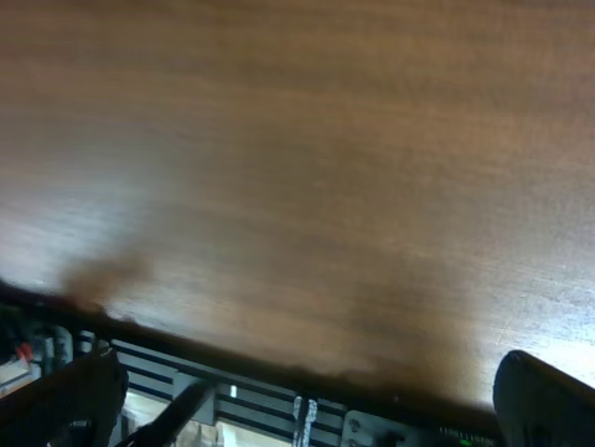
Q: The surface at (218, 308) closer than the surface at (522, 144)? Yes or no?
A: No
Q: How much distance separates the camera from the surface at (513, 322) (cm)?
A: 31.6
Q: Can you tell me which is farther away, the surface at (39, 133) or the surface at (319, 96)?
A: surface at (39, 133)
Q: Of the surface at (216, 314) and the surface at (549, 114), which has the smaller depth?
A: surface at (549, 114)
